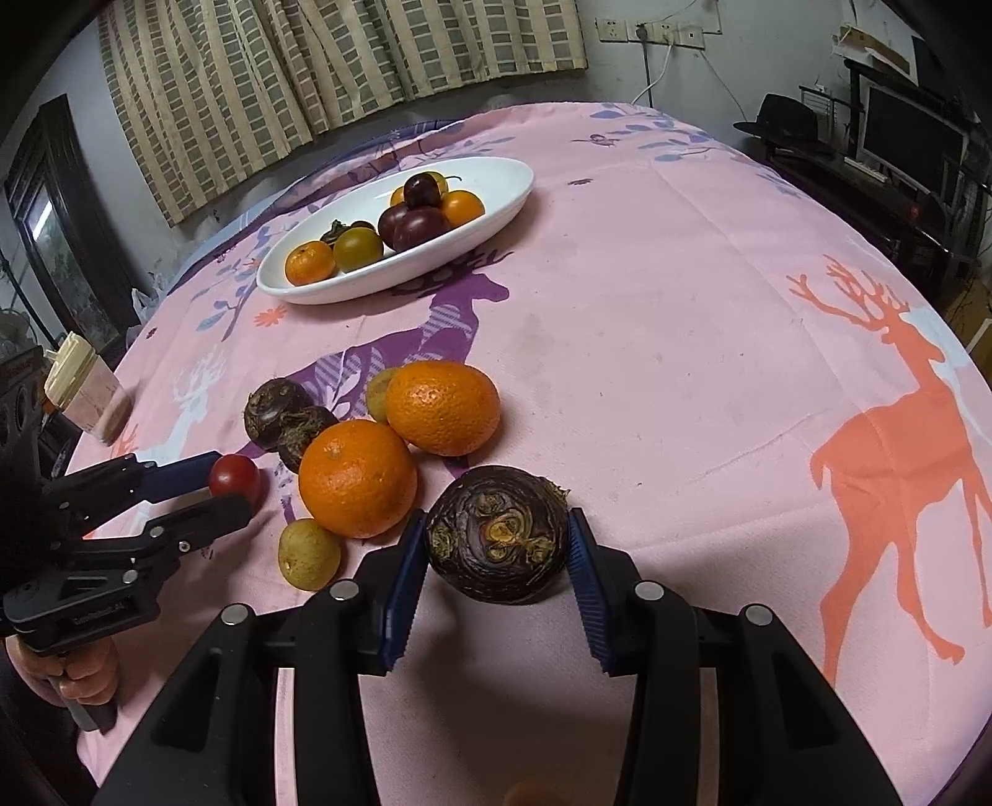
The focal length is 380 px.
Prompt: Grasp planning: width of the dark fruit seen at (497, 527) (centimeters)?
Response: About 4.1 centimeters

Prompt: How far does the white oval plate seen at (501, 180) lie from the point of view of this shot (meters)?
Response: About 0.305 meters

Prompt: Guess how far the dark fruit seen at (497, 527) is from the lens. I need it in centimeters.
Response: About 10.4 centimeters

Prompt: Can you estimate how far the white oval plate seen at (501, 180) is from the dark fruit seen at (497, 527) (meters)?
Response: About 0.324 meters

